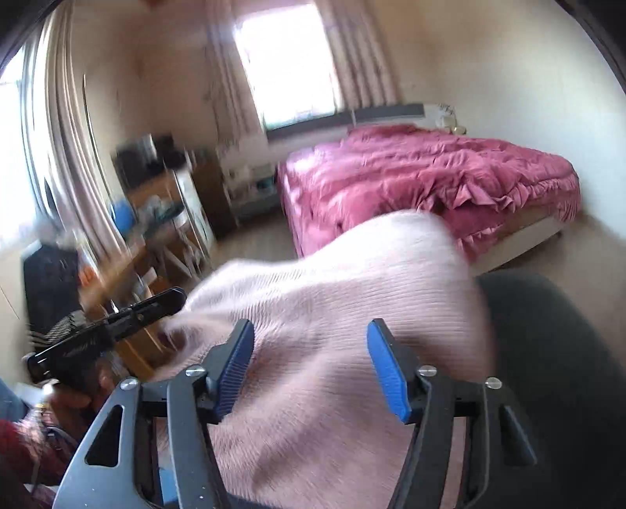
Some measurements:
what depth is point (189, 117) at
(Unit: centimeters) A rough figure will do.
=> 199 centimeters.
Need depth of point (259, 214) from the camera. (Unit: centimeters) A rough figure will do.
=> 236 centimeters.
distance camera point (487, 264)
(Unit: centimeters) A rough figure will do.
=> 73 centimeters.
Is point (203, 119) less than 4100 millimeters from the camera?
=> Yes.
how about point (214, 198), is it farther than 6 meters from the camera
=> No.
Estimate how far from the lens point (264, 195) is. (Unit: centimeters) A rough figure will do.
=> 228 centimeters.
